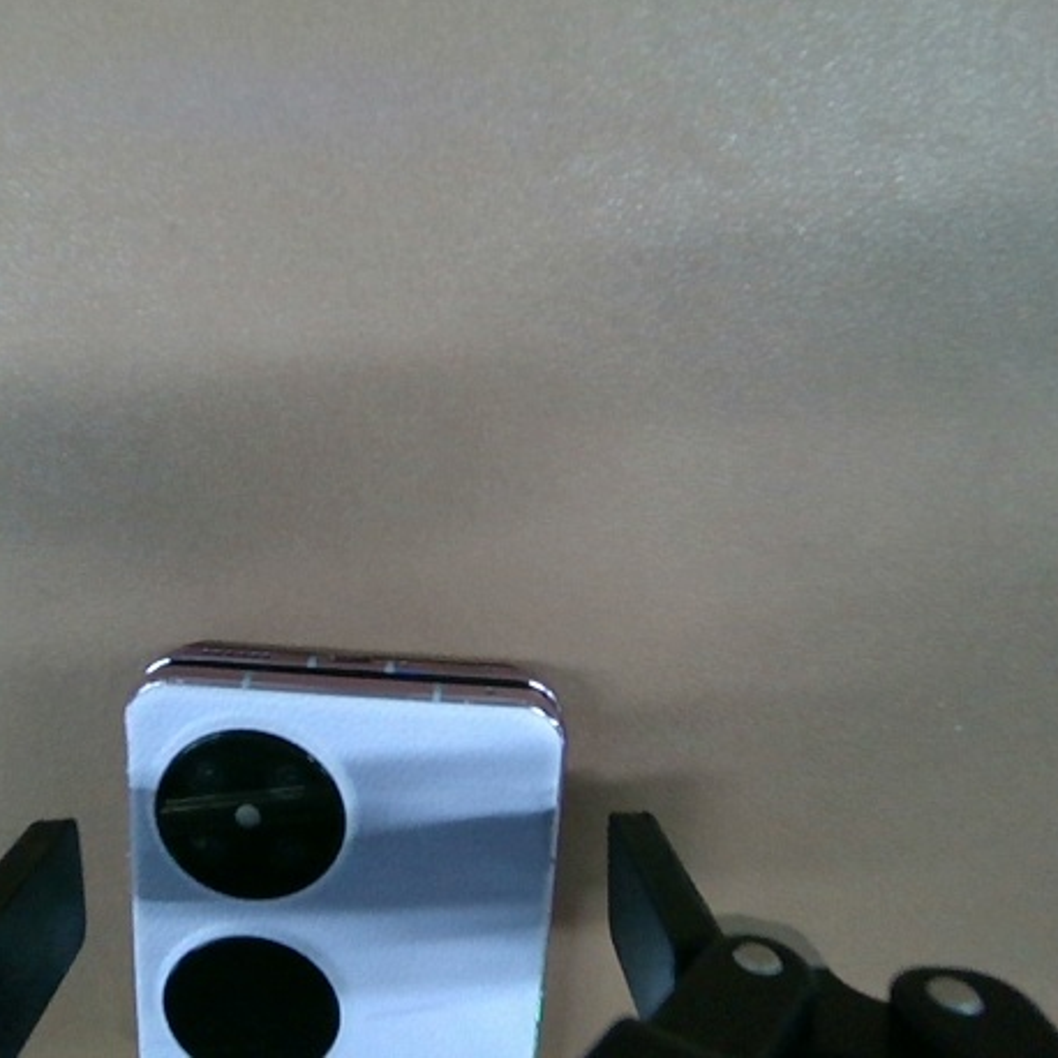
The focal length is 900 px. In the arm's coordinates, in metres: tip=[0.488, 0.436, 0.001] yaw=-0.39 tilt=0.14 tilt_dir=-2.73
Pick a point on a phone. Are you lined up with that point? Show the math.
Phone: pixel (345, 814)
Where the gripper would land: (346, 832)
Offset right in the picture ≈ 0.003 m
Offset up in the picture ≈ 0.013 m
Picture right, in the arm's axes = (cos(yaw), sin(yaw)) = (cos(-0.39), sin(-0.39)) = (0.925, -0.380)
Picture up, in the arm's axes = (-sin(yaw), cos(yaw)) = (0.380, 0.925)
Move = offset right × picture right + offset up × picture up = 0.003 × (0.925, -0.380) + 0.013 × (0.380, 0.925) = (0.008, 0.011) m
Target = tip + move = (0.488, 0.436) + (0.008, 0.011) = (0.496, 0.447) m
Length of the move = √(0.008² + 0.011²) = 0.014 m
Lined up (within 0.02 m)? 0.014 < 0.02, so yes
